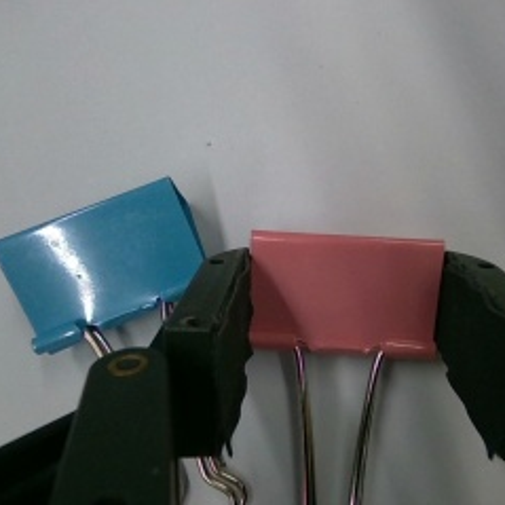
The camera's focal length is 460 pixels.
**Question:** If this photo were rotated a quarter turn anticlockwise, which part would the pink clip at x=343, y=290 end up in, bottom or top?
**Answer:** top

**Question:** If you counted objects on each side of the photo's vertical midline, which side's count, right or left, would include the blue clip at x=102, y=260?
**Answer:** left

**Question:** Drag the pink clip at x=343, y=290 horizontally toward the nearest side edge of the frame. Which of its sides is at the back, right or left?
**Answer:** left

